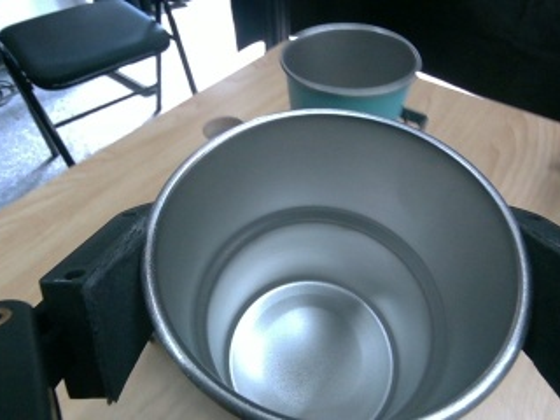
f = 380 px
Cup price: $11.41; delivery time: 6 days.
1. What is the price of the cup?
The cup's price is $11.41.
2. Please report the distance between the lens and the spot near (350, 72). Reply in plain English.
Estimated at 27.3 centimeters.
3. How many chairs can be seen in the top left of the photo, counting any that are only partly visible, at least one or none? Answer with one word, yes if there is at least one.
Yes
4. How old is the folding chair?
The photo can't show how old the chair is.
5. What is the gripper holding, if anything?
A metal cup
